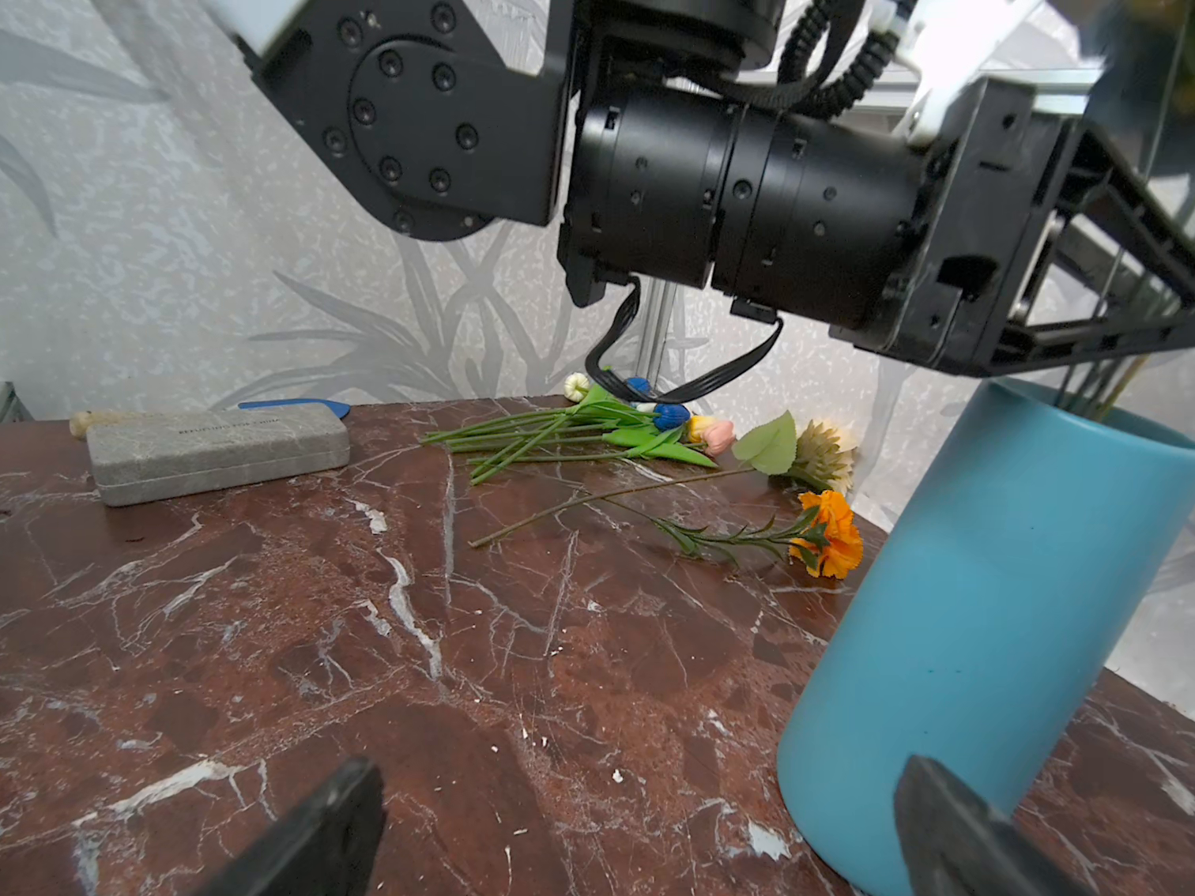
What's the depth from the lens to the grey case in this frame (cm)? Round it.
Around 38 centimetres.
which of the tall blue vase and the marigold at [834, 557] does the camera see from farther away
I'd go with the marigold.
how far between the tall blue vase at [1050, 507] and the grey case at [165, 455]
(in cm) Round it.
The distance is about 52 centimetres.
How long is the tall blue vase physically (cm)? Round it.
21 centimetres end to end.
